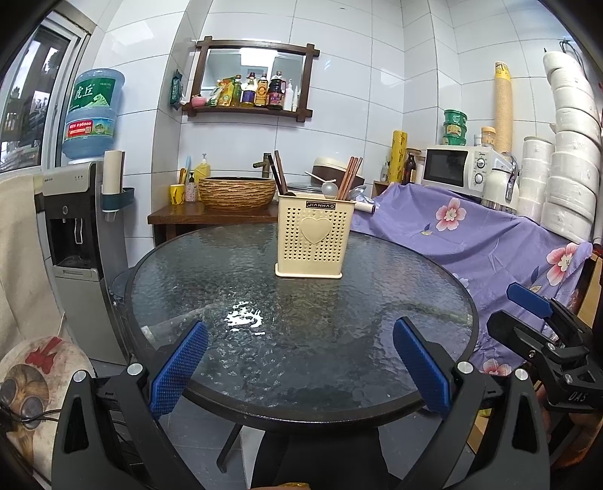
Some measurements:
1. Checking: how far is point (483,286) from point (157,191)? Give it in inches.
roughly 55.6 inches
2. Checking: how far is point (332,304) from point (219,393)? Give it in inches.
roughly 9.2 inches
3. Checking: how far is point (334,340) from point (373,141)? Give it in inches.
roughly 58.8 inches
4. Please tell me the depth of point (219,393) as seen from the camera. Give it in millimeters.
roughly 185 millimeters
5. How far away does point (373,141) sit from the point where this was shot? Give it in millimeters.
roughly 1402 millimeters
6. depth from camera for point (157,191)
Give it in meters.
roughly 0.930 meters
